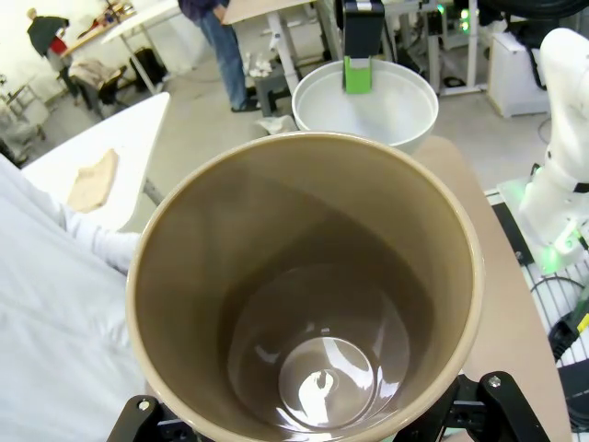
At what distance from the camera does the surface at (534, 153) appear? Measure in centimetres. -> 163.4 cm
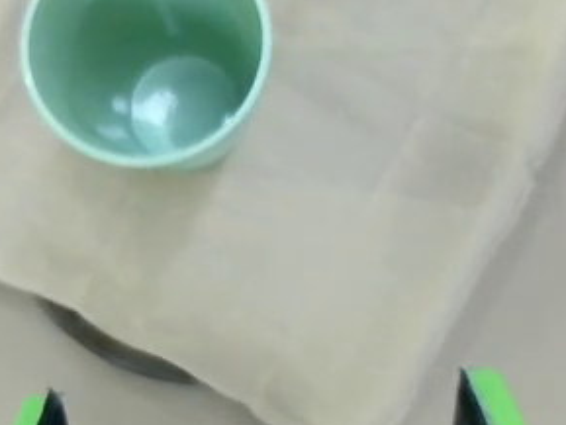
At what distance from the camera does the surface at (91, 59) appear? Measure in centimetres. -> 29.8 cm
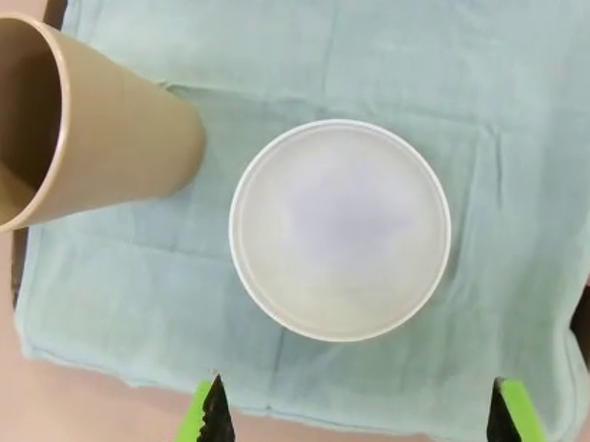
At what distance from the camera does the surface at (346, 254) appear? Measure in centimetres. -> 30.8 cm
